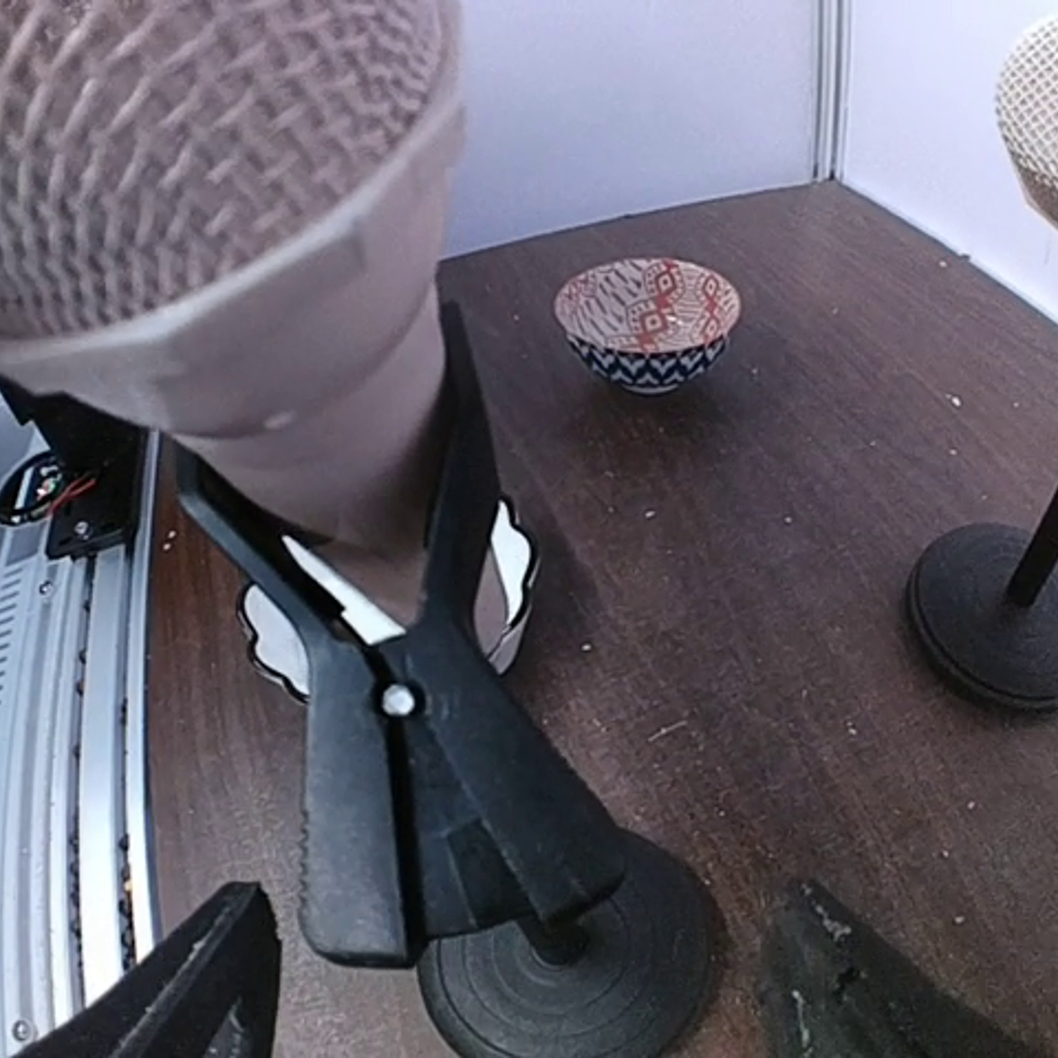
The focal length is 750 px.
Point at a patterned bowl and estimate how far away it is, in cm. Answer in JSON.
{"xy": [649, 320], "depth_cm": 50.2}
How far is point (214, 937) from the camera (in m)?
0.075
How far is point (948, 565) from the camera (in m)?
0.327
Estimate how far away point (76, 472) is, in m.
0.473
